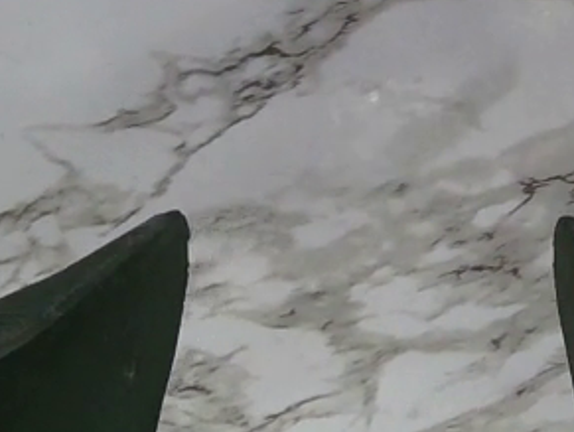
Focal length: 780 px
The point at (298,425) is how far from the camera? Around 10.4 inches.
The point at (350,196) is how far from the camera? Around 8.6 inches.
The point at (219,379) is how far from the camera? Around 10.1 inches.
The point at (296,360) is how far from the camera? Around 9.8 inches.
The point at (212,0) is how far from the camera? Around 7.7 inches.
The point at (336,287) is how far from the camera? Around 9.2 inches.
